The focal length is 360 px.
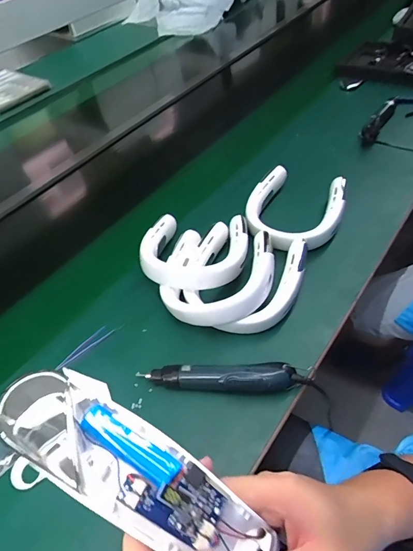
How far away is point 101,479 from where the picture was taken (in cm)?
22.0

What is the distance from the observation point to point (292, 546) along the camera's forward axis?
0.769ft

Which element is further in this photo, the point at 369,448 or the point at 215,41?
the point at 215,41

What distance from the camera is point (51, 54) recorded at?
6.836 feet

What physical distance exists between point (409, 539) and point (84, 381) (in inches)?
17.29

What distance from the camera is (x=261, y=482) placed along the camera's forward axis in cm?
23.8

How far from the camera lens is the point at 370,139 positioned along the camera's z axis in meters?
0.949

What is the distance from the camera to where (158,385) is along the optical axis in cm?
55.1

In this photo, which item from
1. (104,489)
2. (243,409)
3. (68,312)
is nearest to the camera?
(104,489)

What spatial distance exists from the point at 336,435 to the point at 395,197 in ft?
2.733

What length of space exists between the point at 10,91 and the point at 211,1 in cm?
105.3

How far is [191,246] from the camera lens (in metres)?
0.680

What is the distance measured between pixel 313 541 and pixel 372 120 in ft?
3.264

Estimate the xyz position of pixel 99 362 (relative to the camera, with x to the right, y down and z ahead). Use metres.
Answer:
(-0.171, 0.139, 0.578)

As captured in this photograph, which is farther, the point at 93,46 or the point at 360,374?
the point at 93,46

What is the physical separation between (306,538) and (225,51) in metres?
2.426

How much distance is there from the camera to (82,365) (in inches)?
22.59

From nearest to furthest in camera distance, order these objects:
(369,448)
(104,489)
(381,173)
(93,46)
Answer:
(104,489)
(369,448)
(381,173)
(93,46)

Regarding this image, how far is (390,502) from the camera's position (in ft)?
0.937

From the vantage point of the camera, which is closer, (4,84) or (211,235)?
(211,235)

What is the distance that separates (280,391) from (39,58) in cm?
239.8

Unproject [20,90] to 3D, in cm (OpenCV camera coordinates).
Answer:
(-72.3, -71.9, 140.7)

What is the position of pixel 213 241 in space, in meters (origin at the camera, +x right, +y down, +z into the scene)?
(0.013, -0.063, 0.677)
